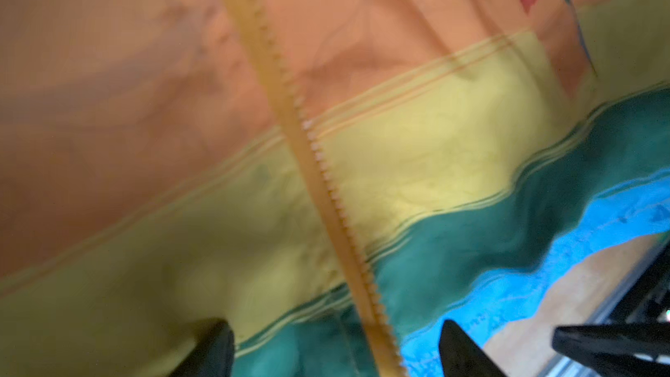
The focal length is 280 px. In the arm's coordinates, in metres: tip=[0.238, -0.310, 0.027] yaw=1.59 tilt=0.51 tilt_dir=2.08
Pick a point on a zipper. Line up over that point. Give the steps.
Zipper: at (310, 141)
Where the gripper would land: (312, 308)
Offset right in the picture ≈ 0.000 m
Offset up in the picture ≈ 0.060 m
Picture right, in the arm's axes = (cos(yaw), sin(yaw)) = (cos(1.59), sin(1.59)) = (-0.019, 1.000)
Picture up, in the arm's axes = (-sin(yaw), cos(yaw)) = (-1.000, -0.019)
Move = offset right × picture right + offset up × picture up = 0.000 × (-0.019, 1.000) + 0.060 × (-1.000, -0.019) = (-0.060, -0.001) m
Target = tip + move = (0.238, -0.310) + (-0.060, -0.001) = (0.178, -0.311) m
Distance to move = √((-0.060)² + (-0.001)²) = 0.060 m
Lined up before moving (within 0.02 m)? 0.060 ≥ 0.02, so no
